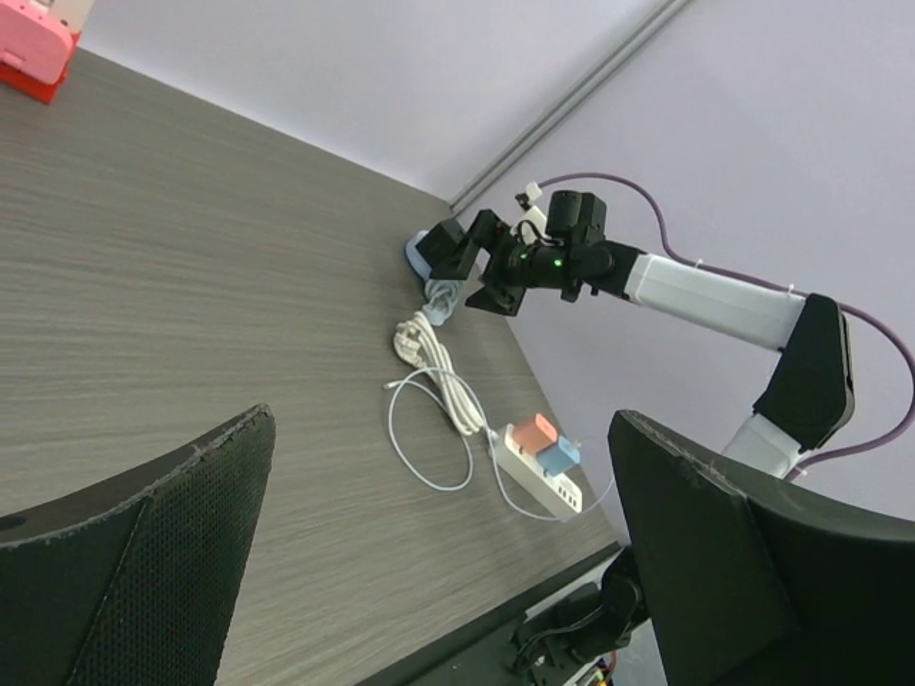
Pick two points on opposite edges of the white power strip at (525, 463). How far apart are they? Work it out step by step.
Physical size ≈ 15.9 cm
Opposite edges: (496, 436), (578, 513)
Size in the image = sqrt((578 - 496)^2 + (513 - 436)^2) = 112 px
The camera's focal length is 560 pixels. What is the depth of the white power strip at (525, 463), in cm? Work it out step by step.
Distance = focal length * physical size / size in the image = 560 * 15.9 / 112 = 79.5 cm
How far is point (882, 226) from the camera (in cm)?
74.4
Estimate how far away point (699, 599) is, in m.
0.097
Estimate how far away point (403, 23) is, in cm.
76.8
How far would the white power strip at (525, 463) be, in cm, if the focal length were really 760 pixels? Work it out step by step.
Distance = focal length * physical size / size in the image = 760 * 15.9 / 112 = 107.9 cm
